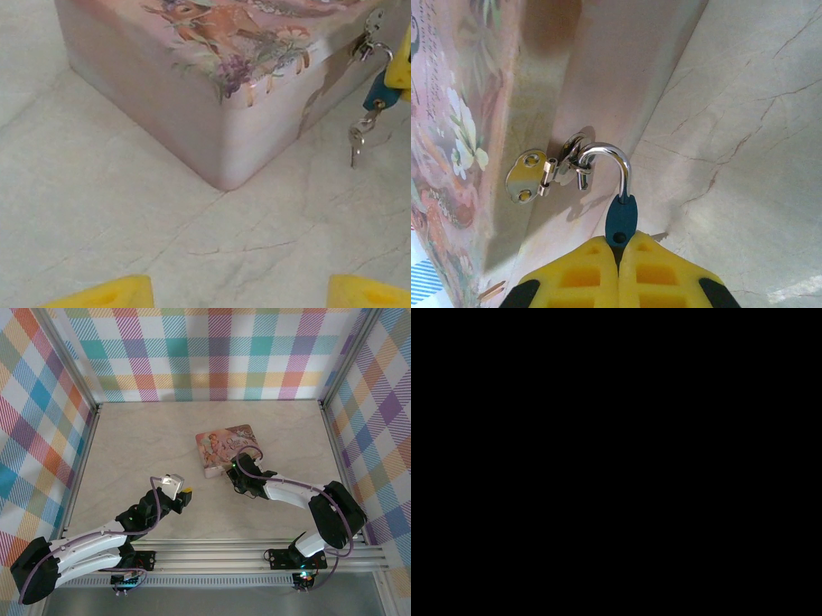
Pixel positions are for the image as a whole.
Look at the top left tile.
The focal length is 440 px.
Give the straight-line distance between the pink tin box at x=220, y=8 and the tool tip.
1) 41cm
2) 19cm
2
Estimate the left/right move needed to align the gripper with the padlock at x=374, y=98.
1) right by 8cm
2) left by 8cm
1
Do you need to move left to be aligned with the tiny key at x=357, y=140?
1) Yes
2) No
2
